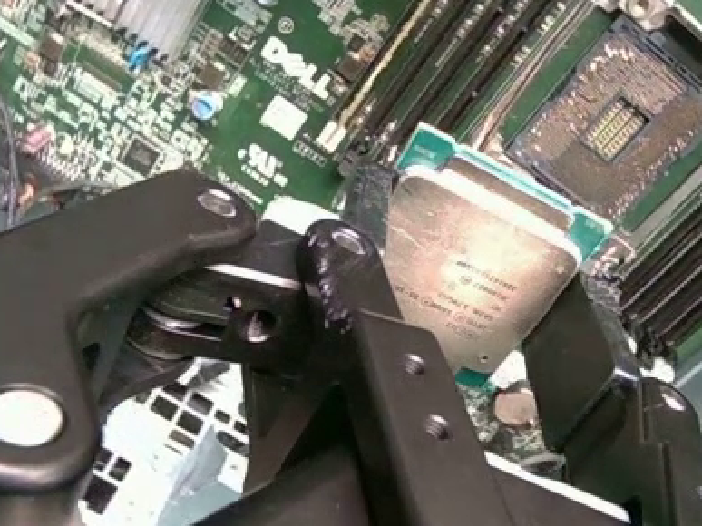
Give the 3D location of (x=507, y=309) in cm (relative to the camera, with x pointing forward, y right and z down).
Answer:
(14.9, 3.3, 1.0)

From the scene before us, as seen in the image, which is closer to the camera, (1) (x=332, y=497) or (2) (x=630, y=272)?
(1) (x=332, y=497)

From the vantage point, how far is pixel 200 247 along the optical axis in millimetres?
99

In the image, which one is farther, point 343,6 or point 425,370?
point 343,6

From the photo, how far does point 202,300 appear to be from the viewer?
107 millimetres

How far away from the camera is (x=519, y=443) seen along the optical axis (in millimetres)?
316

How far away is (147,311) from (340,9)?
0.549 ft

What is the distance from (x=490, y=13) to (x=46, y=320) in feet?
0.638

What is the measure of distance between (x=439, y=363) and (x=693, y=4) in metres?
0.190

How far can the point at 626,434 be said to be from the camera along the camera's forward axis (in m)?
0.107

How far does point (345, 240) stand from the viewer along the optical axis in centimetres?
11.4

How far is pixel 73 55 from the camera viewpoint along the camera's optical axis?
0.869 ft

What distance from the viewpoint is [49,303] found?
7.8cm

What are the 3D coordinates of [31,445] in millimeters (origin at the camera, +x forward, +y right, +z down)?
(63, -27, 15)

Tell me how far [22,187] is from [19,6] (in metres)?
0.066

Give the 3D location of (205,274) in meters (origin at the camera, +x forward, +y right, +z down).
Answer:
(0.104, -0.020, 0.002)

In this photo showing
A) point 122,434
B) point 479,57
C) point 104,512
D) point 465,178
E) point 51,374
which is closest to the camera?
point 51,374

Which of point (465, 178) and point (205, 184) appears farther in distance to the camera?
point (465, 178)

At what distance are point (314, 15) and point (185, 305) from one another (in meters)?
0.165

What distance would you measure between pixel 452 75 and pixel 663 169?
0.267ft

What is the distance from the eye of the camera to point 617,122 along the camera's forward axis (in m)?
0.243

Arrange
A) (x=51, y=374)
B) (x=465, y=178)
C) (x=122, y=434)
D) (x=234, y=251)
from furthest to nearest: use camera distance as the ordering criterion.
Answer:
(x=122, y=434)
(x=465, y=178)
(x=234, y=251)
(x=51, y=374)

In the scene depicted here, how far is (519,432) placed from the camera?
31.2cm
